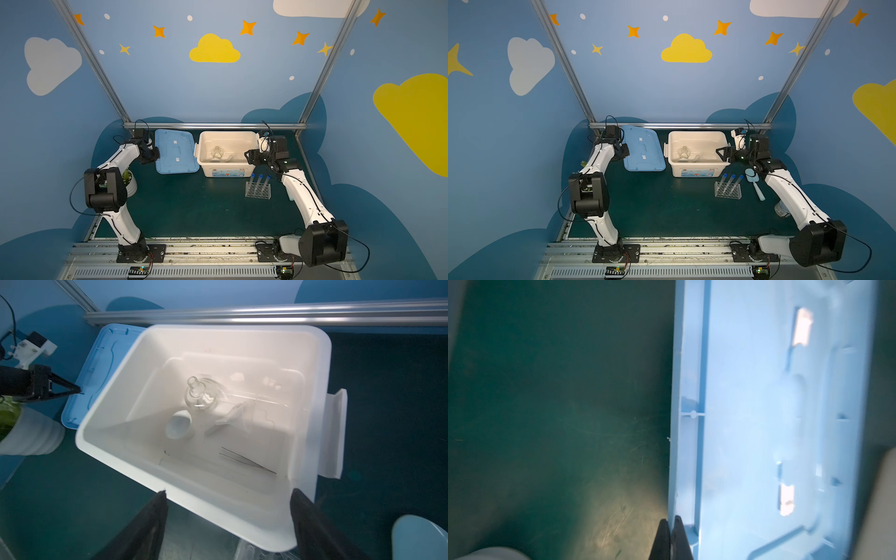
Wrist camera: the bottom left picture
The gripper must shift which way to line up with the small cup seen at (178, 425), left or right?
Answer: left
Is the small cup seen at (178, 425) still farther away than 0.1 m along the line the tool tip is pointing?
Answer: Yes.
